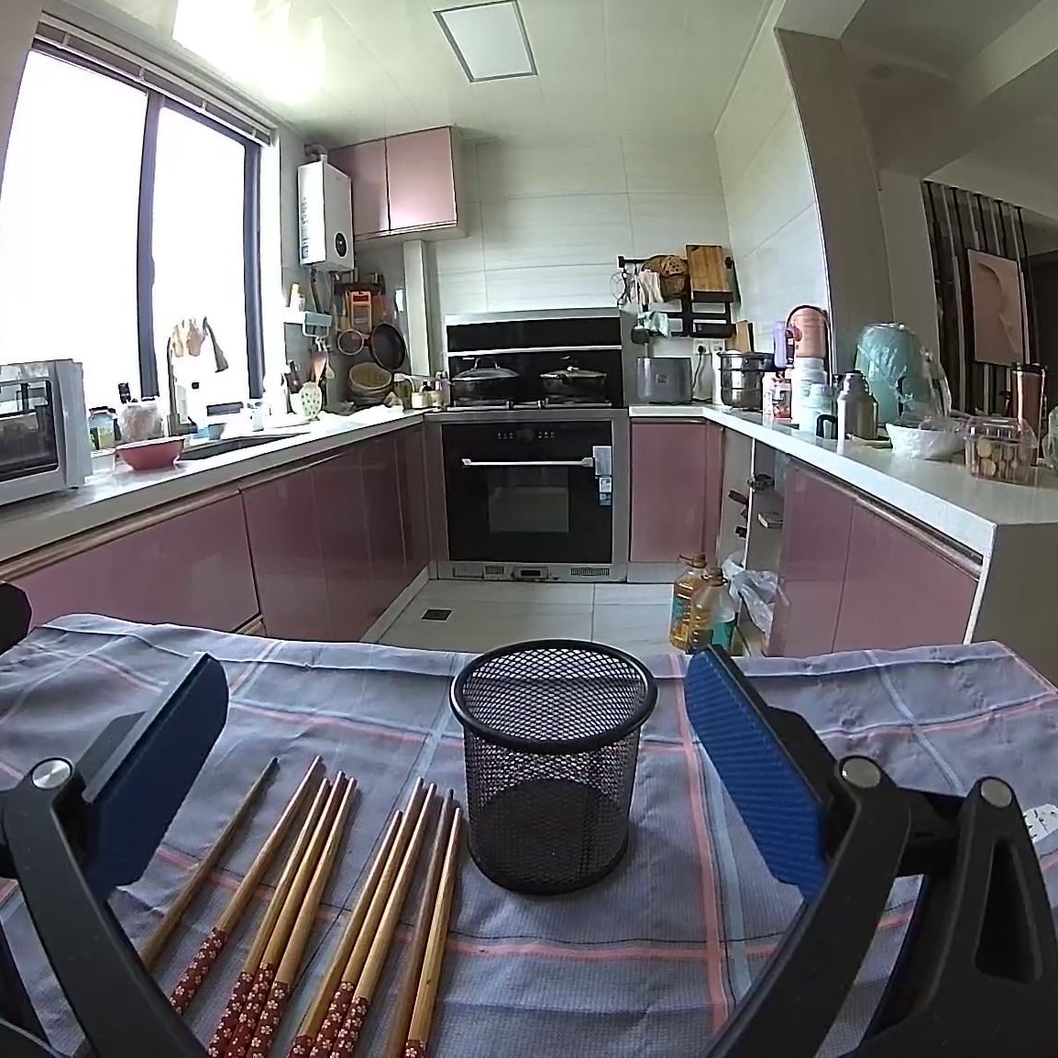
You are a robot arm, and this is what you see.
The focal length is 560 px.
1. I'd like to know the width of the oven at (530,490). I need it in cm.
roughly 87 centimetres
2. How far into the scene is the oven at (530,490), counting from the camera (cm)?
roughly 243 centimetres
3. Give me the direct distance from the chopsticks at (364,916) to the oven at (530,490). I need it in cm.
roughly 228 centimetres
